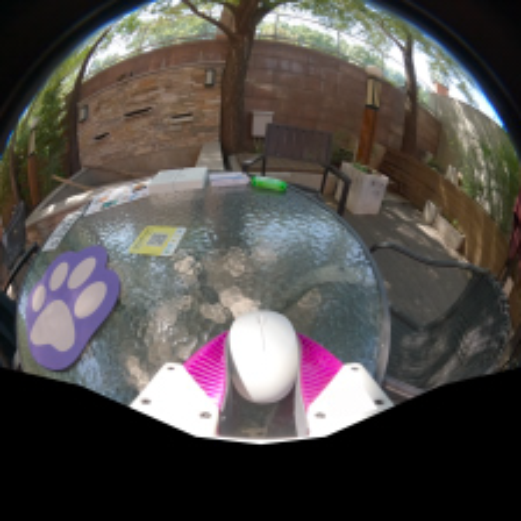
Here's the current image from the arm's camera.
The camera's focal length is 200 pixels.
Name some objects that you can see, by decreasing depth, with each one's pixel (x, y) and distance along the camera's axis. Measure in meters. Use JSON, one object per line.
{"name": "white electrical box", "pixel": [259, 119], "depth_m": 2.602}
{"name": "white planter", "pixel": [429, 215], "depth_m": 2.270}
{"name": "white box", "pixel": [366, 191], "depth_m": 1.925}
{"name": "black patio chair", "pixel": [315, 147], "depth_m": 1.237}
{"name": "green bottle", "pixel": [273, 184], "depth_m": 0.501}
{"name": "white box", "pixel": [189, 177], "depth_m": 0.483}
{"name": "yellow QR code card", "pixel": [156, 240], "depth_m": 0.321}

